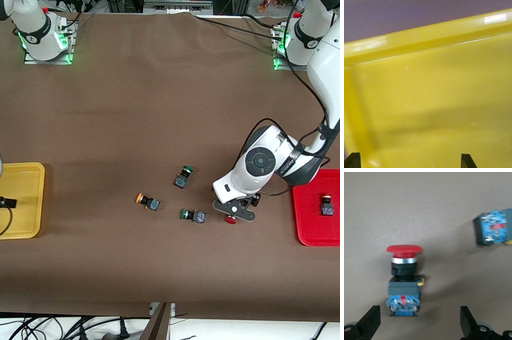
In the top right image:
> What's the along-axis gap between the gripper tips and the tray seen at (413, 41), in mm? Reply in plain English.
Projected onto the approach axis, the distance from the fingertips to the tray seen at (413, 41) comes to 31 millimeters.
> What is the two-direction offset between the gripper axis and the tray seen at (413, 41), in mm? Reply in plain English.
To center the tray seen at (413, 41) on the tool axis, the gripper moves 1 millimeter to the right and 114 millimeters up.
